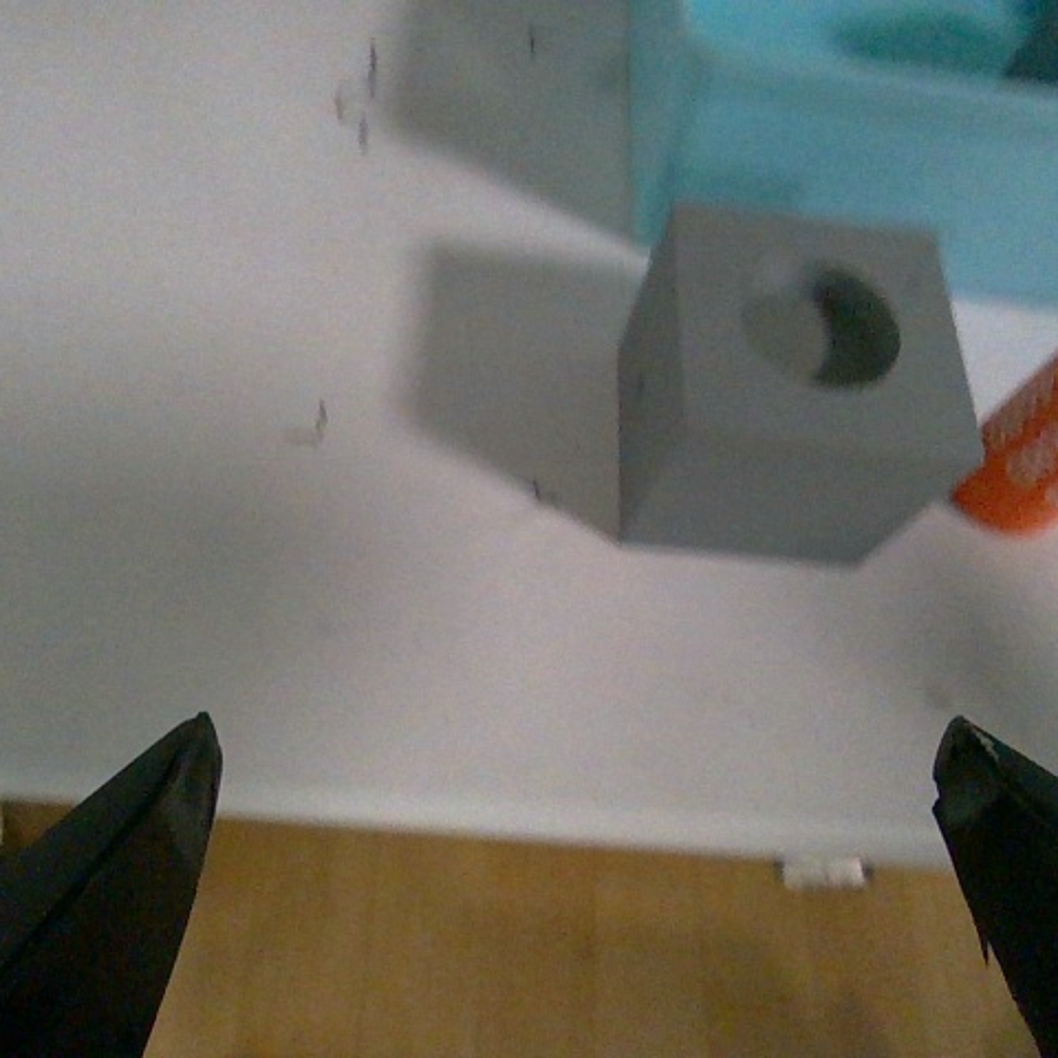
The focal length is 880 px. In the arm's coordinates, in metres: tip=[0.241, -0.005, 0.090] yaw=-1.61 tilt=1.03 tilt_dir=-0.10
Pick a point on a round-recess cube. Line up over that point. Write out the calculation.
Round-recess cube: at (794, 386)
Where the gripper would land: (436, 910)
Offset right in the image ≈ 0.095 m
Offset up in the image ≈ 0.137 m
Image right, in the arm's axes = (cos(yaw), sin(yaw)) = (cos(-1.61), sin(-1.61)) = (-0.039, -0.999)
Image up, in the arm's axes = (-sin(yaw), cos(yaw)) = (0.999, -0.039)
Move = offset right · image right + offset up · image up = 0.095 · (-0.039, -0.999) + 0.137 · (0.999, -0.039) = (0.133, -0.100) m
Target = tip + move = (0.241, -0.005) + (0.133, -0.100) = (0.374, -0.105) m
Distance to move = √(0.133² + (-0.100)²) = 0.166 m
Lined up before the move (within 0.02 m)? 0.166 ≥ 0.02, so no
